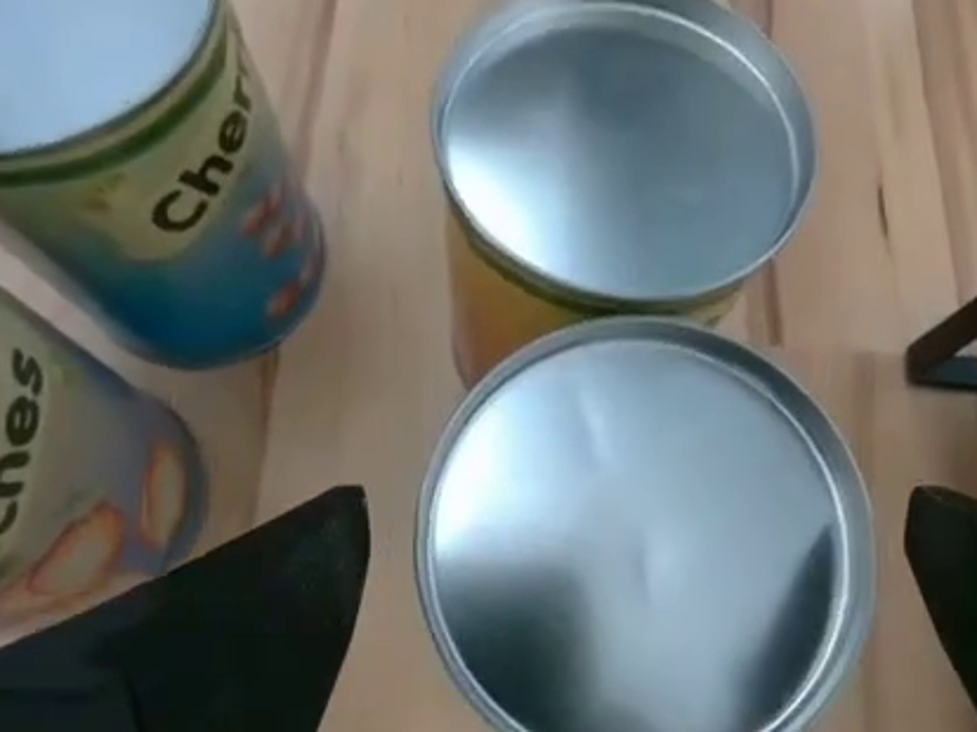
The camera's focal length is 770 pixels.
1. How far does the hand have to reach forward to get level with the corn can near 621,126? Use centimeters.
around 4.6 cm
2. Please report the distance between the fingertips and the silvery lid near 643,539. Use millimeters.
around 5 mm
